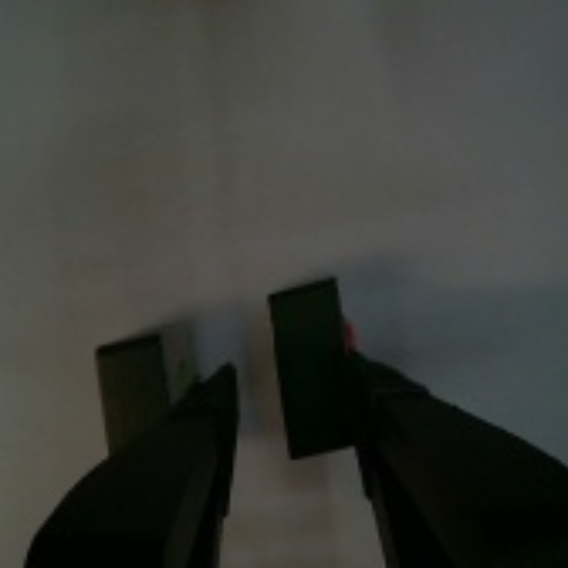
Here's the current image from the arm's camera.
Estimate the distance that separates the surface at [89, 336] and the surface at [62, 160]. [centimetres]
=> Straight line: 4.9 cm.
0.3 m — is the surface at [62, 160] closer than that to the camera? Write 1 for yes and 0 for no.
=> 1
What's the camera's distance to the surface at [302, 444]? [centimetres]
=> Estimated at 15.1 cm.
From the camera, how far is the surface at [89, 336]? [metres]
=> I'd estimate 0.192 m.
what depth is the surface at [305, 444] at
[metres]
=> 0.150 m.
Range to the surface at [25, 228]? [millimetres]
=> I'd estimate 194 mm.
